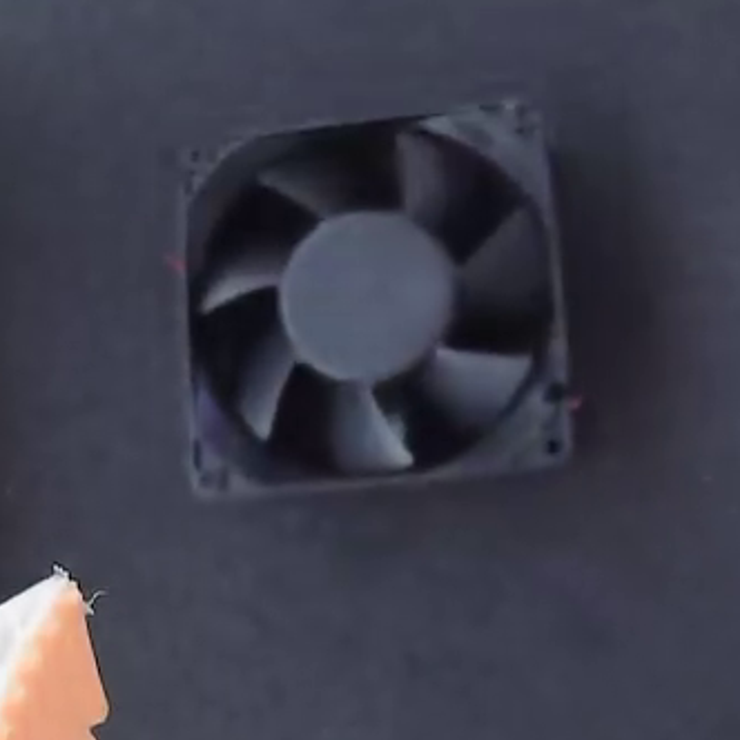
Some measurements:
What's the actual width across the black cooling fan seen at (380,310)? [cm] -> ~9.4 centimetres
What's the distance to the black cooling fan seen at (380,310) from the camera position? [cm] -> ~29.9 centimetres
